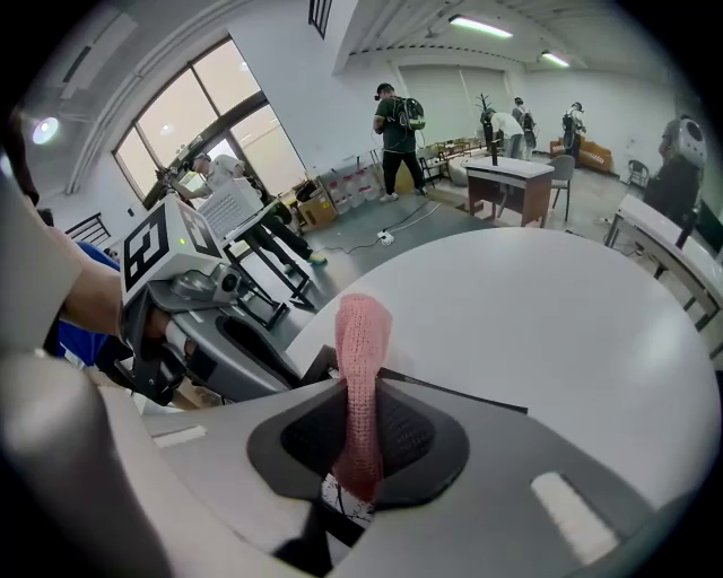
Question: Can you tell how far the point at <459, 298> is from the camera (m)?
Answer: 0.148

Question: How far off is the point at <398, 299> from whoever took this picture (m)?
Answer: 0.176

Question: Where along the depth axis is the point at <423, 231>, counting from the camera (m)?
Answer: 1.513

